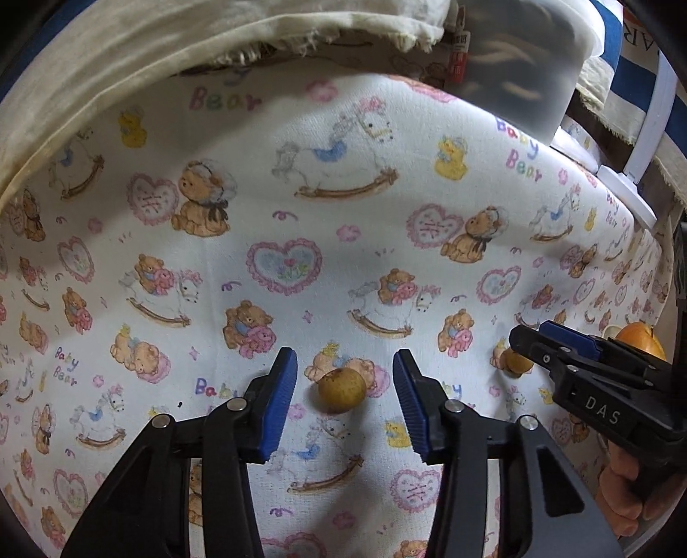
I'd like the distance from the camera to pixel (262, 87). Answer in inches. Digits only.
2.7

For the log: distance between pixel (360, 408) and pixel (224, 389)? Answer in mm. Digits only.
76

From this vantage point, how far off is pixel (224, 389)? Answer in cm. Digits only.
12.8

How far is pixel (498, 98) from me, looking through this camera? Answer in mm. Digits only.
91

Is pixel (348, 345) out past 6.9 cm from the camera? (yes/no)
Yes

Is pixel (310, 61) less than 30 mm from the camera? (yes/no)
No

